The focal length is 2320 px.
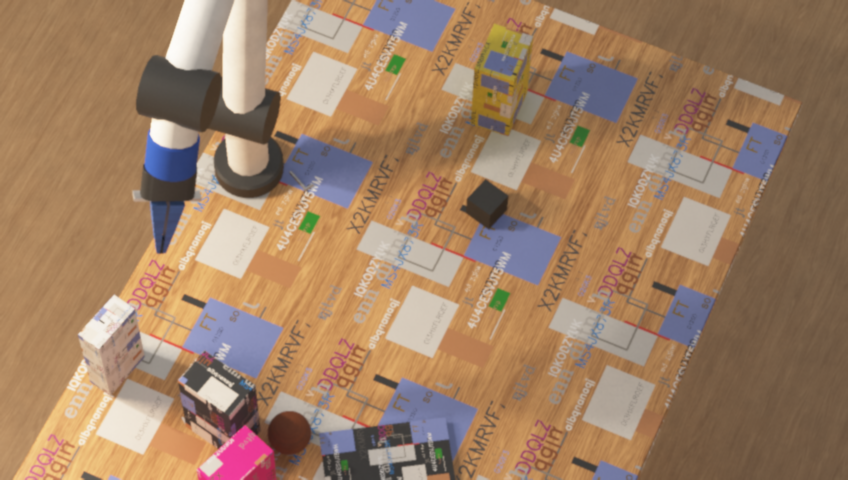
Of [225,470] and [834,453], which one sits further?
[834,453]

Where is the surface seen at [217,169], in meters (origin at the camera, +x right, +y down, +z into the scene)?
(-0.333, -0.114, 3.732)

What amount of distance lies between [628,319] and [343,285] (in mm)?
454

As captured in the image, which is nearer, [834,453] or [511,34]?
[511,34]

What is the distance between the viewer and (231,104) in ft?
11.69

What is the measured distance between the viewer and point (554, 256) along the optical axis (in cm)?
370.6

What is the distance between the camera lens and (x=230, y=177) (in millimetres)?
3725

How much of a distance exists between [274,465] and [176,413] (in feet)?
0.77

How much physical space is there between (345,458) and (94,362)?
40.6cm

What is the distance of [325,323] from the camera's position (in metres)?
3.64

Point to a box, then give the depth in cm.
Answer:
(217, 400), 339.1 cm

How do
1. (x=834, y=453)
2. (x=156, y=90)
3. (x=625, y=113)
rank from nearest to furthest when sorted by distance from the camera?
(x=156, y=90)
(x=625, y=113)
(x=834, y=453)

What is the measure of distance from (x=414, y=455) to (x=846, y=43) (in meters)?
1.78

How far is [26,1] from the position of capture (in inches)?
192.16

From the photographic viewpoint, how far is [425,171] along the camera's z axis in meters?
3.78

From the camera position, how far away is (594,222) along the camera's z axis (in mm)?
3737

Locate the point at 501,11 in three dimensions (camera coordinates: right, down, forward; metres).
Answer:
(0.132, -0.388, 3.932)

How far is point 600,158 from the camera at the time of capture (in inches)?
149.42
